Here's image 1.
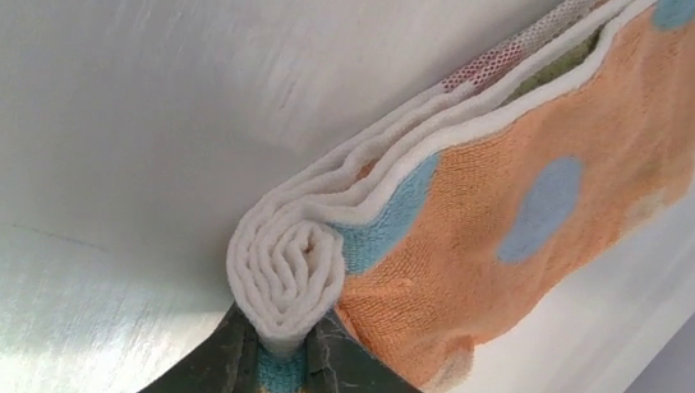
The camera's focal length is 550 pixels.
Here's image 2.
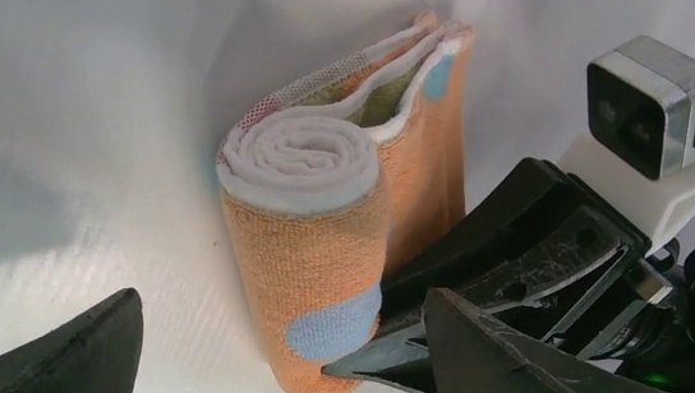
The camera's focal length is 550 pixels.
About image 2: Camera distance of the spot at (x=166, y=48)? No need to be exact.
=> Approx. 15 centimetres.
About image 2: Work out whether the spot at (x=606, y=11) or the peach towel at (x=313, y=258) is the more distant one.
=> The spot at (x=606, y=11).
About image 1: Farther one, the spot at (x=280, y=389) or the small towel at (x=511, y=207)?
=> The small towel at (x=511, y=207).
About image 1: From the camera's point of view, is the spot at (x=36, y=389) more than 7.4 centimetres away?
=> Yes.
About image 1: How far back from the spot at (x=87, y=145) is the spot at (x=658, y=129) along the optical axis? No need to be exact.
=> Approx. 13 centimetres.
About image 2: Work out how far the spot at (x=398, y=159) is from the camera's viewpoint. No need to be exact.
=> Approx. 21 centimetres.
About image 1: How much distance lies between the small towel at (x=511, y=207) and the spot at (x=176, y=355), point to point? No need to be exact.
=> Approx. 12 centimetres.
